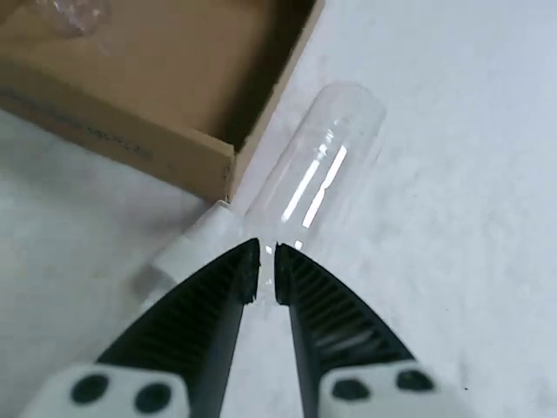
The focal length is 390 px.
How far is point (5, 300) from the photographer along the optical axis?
162mm

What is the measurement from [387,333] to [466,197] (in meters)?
0.154

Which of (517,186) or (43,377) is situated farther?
(517,186)

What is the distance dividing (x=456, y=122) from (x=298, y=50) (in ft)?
0.350

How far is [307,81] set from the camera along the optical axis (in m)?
0.229

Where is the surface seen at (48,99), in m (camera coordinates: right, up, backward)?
(-0.098, 0.045, -0.160)

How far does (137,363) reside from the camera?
8.1 cm

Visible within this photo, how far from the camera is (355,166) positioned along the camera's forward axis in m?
0.214

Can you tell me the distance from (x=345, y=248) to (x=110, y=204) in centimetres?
11.5

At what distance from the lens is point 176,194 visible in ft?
0.627

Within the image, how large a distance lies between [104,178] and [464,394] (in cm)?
19.6

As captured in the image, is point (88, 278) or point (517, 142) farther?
point (517, 142)

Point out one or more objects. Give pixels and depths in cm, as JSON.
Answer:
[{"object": "capped bottle", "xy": [318, 170], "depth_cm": 20.8}]

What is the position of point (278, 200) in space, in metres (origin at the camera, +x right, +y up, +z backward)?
(-0.005, 0.004, -0.198)

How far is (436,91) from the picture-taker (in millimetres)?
245

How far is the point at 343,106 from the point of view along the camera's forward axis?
22.5 centimetres

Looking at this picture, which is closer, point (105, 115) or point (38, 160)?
point (105, 115)

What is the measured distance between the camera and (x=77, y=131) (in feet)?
0.578
